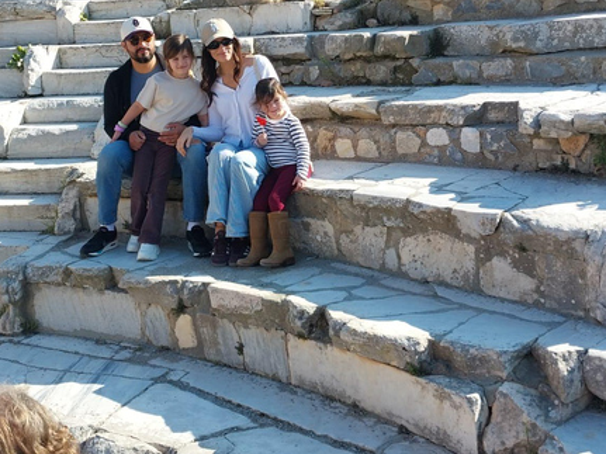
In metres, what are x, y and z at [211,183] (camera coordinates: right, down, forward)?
(-0.53, -0.25, 4.93)

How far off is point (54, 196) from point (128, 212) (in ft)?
2.48

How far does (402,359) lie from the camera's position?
3.68 meters

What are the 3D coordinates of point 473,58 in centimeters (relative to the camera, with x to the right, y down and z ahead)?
(115, -114, 585)

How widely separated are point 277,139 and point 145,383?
5.02ft

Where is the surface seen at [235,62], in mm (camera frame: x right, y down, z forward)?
(-412, -1004, 5213)

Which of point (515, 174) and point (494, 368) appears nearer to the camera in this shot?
point (494, 368)

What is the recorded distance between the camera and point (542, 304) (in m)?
3.90

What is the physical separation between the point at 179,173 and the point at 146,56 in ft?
2.56

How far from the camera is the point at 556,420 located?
3.34m

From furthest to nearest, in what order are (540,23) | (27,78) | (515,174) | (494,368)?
(27,78)
(540,23)
(515,174)
(494,368)

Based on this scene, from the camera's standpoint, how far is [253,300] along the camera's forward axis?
14.2 ft

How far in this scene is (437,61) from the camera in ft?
19.3

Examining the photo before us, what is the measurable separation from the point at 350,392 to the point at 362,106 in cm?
201

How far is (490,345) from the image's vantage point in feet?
11.7

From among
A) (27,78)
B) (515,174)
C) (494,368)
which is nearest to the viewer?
(494,368)

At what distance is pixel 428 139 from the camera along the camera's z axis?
5.11 metres

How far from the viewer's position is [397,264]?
4525 mm

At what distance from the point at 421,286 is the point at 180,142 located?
68.3 inches

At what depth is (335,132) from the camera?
5515 millimetres

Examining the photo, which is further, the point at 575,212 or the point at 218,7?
the point at 218,7

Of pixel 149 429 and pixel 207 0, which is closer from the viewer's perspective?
pixel 149 429

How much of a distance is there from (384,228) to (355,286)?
344mm
